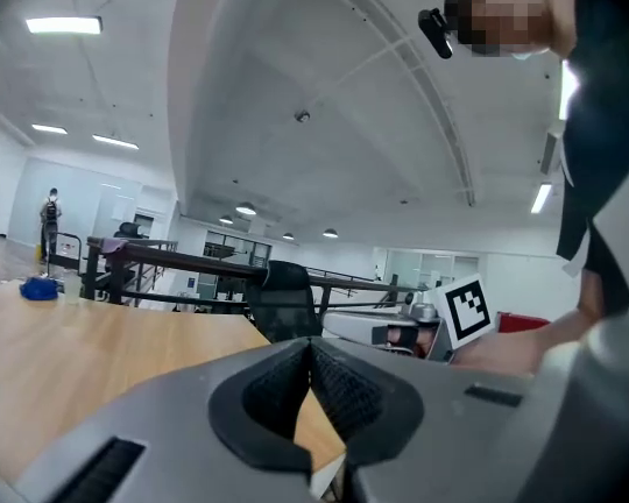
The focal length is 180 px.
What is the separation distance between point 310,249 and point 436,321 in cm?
638.7

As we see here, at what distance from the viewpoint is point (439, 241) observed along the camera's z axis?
16.374 ft

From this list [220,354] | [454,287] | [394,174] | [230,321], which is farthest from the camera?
[394,174]

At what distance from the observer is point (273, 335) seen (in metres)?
0.82

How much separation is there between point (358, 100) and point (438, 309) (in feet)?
9.90

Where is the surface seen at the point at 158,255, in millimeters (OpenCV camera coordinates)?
(-763, 21, 686)

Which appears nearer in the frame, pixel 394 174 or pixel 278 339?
pixel 278 339

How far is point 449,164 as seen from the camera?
282.0cm

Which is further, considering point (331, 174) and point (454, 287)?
point (331, 174)

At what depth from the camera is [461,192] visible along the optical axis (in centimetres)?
350.3

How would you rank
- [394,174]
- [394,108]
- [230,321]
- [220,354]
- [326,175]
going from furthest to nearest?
[326,175], [394,174], [394,108], [230,321], [220,354]

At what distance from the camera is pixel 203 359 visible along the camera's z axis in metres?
0.43

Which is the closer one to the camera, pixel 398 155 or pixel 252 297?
pixel 252 297

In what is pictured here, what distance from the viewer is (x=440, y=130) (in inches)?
81.37

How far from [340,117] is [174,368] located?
3.38 meters

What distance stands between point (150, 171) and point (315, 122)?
4.70 m

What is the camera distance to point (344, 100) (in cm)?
212.2

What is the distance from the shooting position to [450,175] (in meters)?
3.09

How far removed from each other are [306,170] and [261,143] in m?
1.25

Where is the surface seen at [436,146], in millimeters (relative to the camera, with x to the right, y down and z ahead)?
(2171, -1855, 2498)

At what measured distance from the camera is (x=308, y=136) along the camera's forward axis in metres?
3.00

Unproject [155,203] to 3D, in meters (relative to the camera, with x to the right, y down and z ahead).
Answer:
(-4.658, -1.434, 3.950)

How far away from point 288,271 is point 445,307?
3.046 feet
